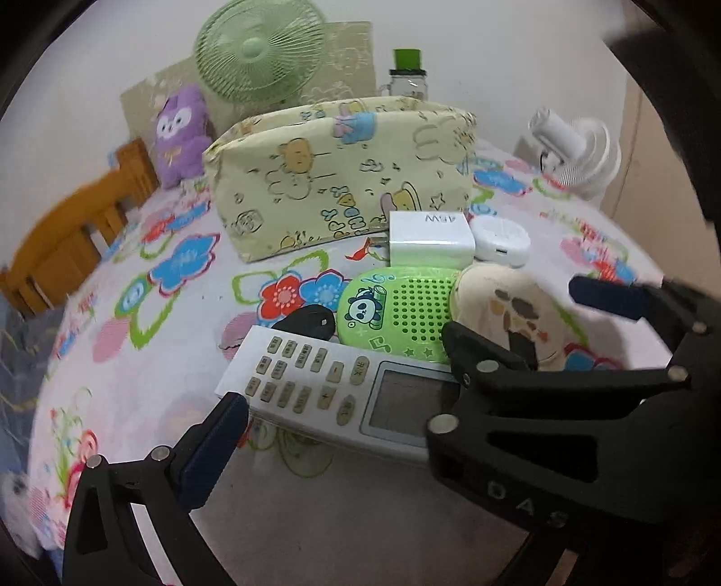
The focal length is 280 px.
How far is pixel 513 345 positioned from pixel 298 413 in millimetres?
106

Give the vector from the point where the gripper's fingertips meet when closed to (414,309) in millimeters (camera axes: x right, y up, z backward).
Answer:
(29, 38, -24)

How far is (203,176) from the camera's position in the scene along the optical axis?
0.435 metres

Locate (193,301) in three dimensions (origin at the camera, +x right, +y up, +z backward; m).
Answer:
(-0.134, 0.011, -0.189)

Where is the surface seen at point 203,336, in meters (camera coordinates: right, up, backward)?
(-0.109, -0.014, -0.165)

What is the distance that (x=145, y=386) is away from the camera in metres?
0.141

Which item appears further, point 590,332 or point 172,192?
point 172,192

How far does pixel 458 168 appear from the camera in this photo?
7.33 inches

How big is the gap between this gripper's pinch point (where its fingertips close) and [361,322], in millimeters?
37

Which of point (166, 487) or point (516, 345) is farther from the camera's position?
point (516, 345)

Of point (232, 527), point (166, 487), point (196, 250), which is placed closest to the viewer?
point (166, 487)

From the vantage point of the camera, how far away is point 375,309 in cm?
15.6

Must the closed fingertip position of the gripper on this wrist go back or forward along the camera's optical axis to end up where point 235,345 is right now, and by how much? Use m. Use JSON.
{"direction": "forward", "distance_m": 0.028}

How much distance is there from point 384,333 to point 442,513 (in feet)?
0.309

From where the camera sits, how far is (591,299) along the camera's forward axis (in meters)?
0.122

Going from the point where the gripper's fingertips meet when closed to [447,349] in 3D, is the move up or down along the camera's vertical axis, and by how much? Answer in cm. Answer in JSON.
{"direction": "up", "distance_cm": 1.9}

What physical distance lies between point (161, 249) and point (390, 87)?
0.491 meters

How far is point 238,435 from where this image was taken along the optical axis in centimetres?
9.3

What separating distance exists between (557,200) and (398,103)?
22.6 cm

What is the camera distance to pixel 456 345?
11.0 cm

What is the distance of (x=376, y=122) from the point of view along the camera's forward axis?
147 millimetres

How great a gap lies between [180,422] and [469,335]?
15.7cm

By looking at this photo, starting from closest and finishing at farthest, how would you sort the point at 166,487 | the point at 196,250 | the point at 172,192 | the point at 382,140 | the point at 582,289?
the point at 166,487 → the point at 582,289 → the point at 382,140 → the point at 196,250 → the point at 172,192

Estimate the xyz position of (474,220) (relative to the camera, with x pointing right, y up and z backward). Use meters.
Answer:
(0.086, 0.073, -0.193)

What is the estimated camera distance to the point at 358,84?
47.2 centimetres

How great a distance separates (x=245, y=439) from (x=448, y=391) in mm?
100

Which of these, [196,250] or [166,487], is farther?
[196,250]
